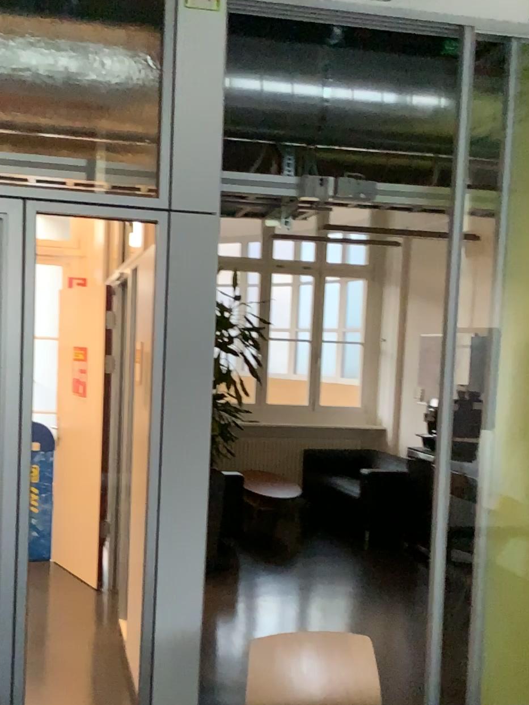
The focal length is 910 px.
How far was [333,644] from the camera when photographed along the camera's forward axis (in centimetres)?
274

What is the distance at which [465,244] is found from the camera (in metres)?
3.41

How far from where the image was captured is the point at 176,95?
10.1ft

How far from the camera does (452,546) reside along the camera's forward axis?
11.2ft

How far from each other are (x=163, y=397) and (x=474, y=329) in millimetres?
1202

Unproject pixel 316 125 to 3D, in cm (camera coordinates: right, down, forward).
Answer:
(21, -90, 366)

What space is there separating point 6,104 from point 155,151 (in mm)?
588

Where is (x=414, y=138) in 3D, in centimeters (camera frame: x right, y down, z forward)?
(61, -86, 375)

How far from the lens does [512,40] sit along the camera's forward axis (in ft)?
11.2

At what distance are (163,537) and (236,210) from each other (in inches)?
74.2

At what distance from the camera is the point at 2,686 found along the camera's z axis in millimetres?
3017

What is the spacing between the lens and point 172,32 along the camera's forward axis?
10.1 ft

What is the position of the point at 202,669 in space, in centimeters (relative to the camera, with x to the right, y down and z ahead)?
(-28, 141, 393)

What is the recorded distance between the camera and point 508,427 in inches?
138

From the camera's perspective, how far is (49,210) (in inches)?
120

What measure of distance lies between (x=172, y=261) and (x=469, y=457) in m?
1.35
